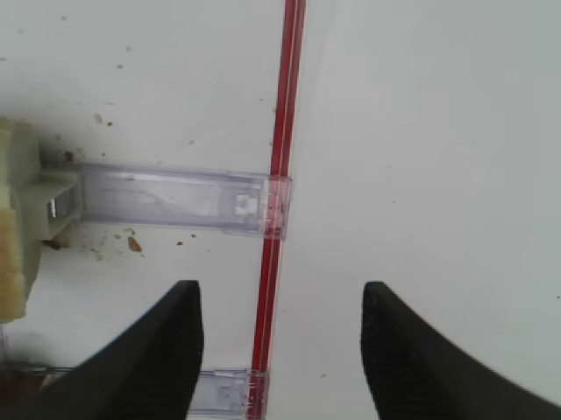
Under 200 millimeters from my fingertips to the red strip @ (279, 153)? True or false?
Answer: true
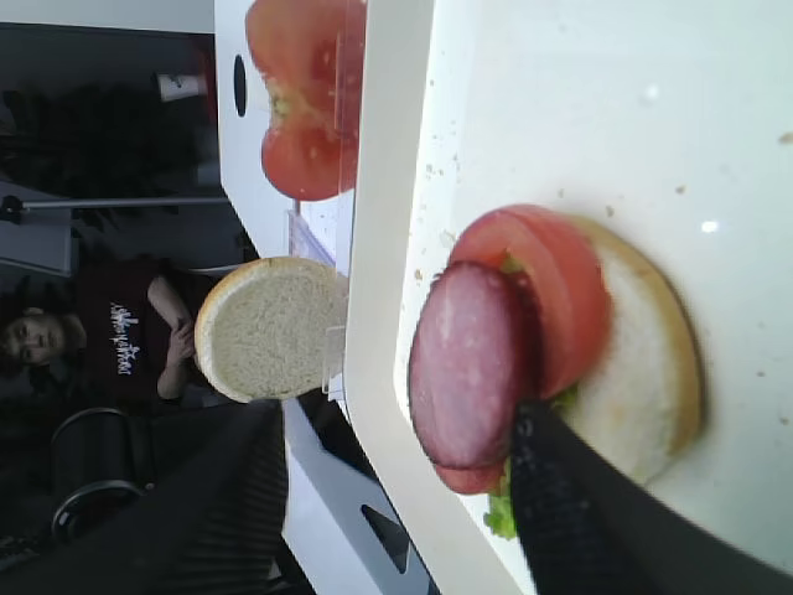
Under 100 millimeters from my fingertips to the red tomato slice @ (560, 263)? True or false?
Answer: true
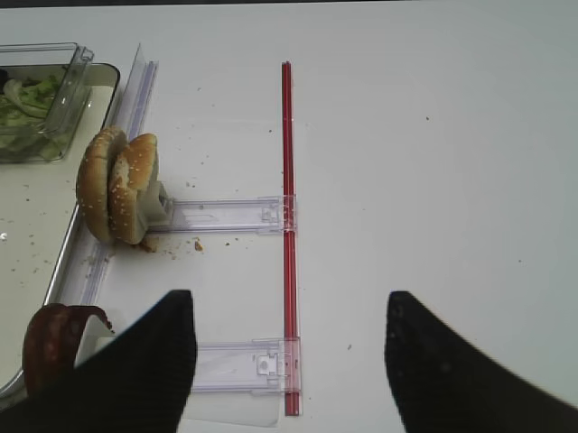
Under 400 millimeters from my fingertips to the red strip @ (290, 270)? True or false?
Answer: true
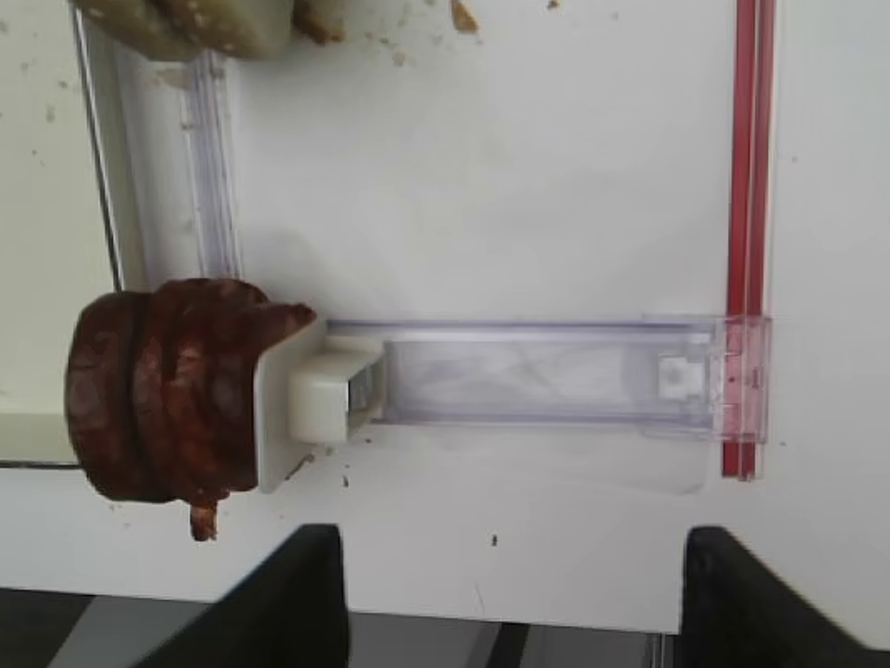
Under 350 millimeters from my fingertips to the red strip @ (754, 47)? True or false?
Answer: true
